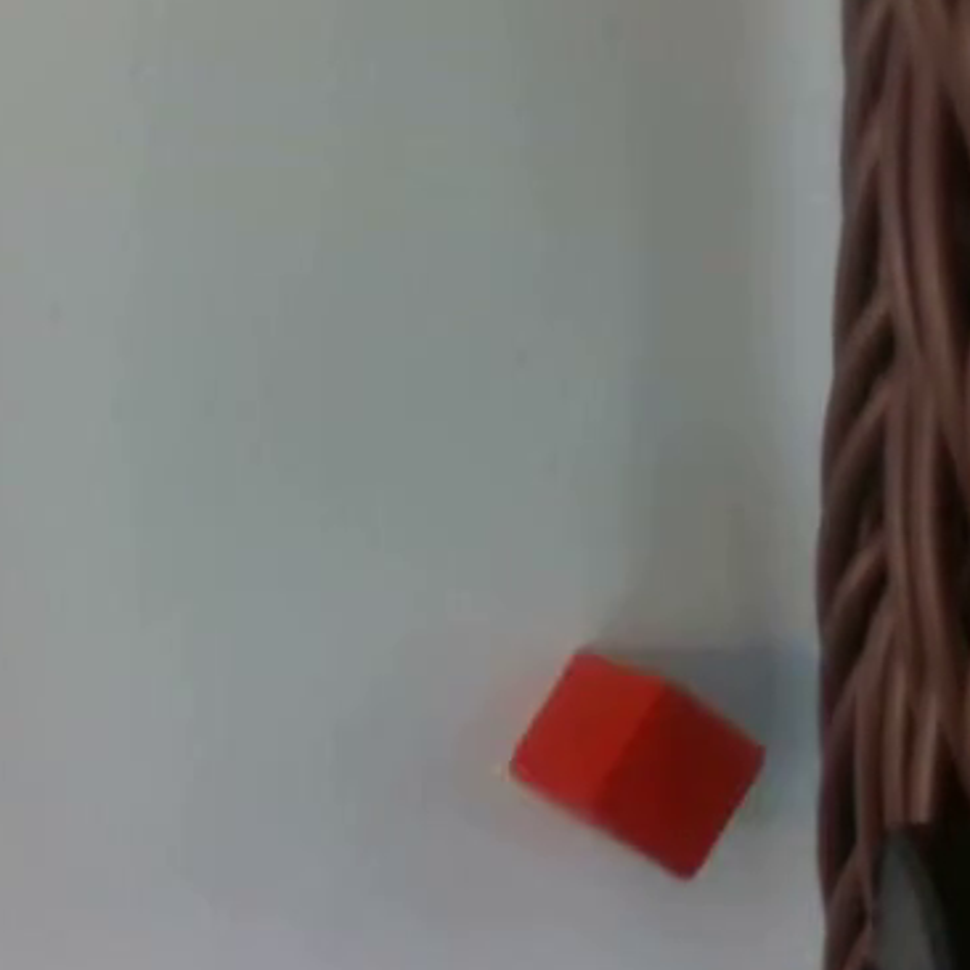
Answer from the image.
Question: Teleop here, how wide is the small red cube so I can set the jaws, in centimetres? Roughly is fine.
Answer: 4 cm

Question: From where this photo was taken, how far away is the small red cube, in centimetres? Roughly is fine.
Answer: 30 cm

